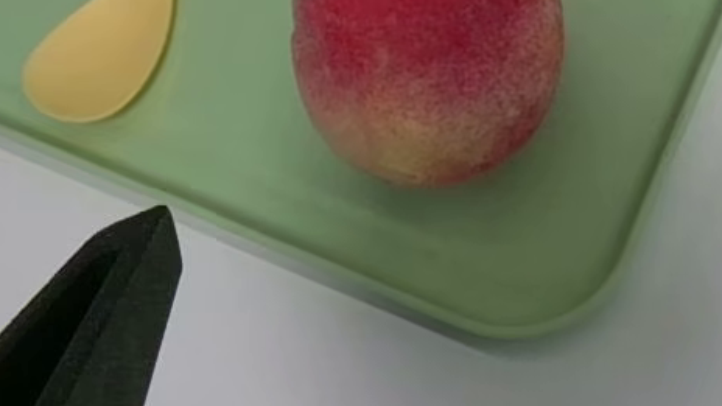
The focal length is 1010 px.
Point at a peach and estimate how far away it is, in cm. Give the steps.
Pixel: (427, 5)
Opposite edges: (293, 39), (562, 39)
Span in the image = 562 − 293 = 269 px
Physical span ≈ 6.8 cm
Depth = focal length × physical span ÷ span in the image = 1010 × 6.8 ÷ 269 = 25.5 cm
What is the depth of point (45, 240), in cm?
32.1
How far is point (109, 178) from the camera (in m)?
0.313
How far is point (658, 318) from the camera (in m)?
0.281
